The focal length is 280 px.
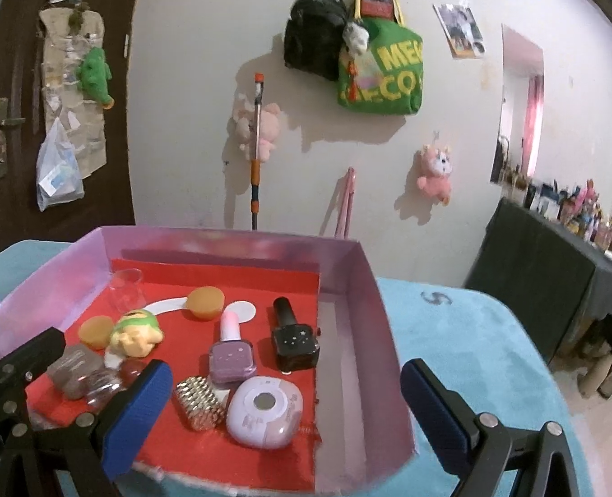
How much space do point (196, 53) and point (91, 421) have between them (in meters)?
1.330

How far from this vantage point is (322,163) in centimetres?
113.2

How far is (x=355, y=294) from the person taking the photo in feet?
0.852

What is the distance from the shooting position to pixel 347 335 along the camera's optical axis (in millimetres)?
247

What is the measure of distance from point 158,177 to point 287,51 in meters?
0.821

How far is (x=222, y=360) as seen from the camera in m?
0.181

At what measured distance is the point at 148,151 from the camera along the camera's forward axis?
3.673 ft

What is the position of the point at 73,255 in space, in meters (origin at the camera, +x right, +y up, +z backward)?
(-0.257, 0.002, -0.228)

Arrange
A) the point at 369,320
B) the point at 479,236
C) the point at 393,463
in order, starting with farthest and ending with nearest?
the point at 479,236 > the point at 369,320 > the point at 393,463

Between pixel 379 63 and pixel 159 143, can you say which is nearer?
pixel 379 63

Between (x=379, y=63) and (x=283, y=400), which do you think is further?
(x=379, y=63)

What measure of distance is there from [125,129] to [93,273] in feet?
3.843

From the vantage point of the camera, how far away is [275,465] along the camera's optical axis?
0.420 ft

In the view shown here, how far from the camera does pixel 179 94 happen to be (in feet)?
3.295

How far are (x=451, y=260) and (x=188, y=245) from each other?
4.384 ft

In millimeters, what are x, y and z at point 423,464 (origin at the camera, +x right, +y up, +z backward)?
(83, -140, -131)

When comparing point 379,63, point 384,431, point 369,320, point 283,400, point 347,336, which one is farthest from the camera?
point 379,63

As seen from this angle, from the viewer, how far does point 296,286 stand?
28.7 centimetres

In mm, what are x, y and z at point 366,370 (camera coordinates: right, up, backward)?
(46, -89, -186)

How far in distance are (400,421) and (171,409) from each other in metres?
0.153

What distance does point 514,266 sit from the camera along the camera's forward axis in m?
0.960

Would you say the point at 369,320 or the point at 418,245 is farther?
the point at 418,245

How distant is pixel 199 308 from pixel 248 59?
1117mm
